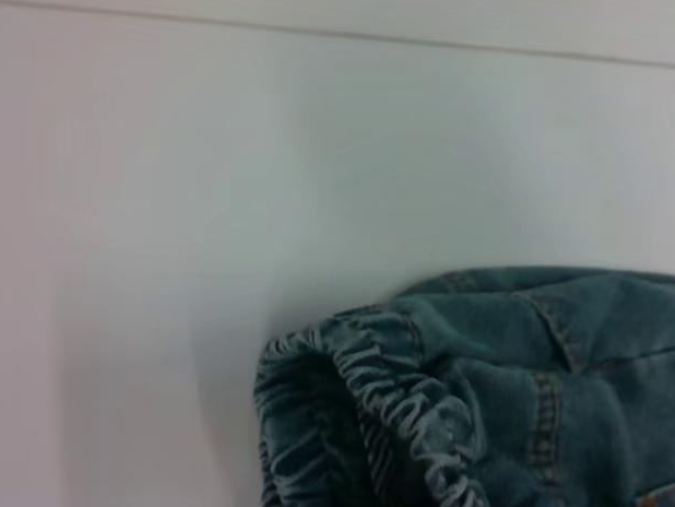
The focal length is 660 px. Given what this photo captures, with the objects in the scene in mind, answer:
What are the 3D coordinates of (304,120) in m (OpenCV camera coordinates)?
(-0.016, -0.063, 0.313)

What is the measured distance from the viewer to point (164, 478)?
0.222 meters

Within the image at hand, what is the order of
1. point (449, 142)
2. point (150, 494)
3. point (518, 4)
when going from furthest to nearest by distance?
point (518, 4), point (449, 142), point (150, 494)

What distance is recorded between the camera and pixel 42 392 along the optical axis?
22.1 cm

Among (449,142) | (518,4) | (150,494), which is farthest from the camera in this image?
(518,4)

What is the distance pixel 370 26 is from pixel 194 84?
0.360 feet

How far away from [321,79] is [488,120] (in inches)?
3.70

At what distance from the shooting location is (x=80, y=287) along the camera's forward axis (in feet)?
0.790

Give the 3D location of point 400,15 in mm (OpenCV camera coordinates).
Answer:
(34, -131, 369)

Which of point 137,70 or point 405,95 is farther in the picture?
point 405,95

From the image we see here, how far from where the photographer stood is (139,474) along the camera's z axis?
0.720 ft

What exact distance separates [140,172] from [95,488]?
0.123m

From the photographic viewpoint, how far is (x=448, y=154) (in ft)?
1.100

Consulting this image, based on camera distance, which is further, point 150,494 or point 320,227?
point 320,227

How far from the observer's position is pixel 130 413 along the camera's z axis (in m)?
0.227

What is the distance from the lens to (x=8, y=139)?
0.258 metres

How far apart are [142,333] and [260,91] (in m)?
0.132

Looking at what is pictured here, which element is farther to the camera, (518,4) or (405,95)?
(518,4)

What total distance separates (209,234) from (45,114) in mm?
81

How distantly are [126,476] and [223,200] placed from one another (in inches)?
4.52

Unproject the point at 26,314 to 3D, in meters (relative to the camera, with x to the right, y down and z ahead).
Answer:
(-0.107, 0.021, 0.230)

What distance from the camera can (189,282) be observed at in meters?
0.256

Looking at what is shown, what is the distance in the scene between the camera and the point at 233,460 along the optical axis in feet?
0.765
